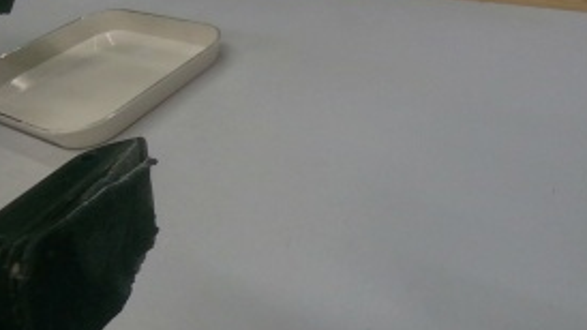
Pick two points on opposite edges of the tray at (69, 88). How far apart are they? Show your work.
True size ≈ 15.8 cm
Edges: (2, 122), (209, 24)
Apparent size = √((209 - 2)² + (122 - 24)²) = 229 px
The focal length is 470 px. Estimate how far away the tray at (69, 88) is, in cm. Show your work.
Distance from the camera = focal length · true size / apparent size = 470 · 15.8 / 229 = 32.4 cm
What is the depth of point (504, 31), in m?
0.36
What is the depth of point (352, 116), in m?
0.29
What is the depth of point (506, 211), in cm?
22.4
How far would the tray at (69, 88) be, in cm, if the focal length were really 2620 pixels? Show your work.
Distance from the camera = focal length · true size / apparent size = 2620 · 15.8 / 229 = 180.8 cm
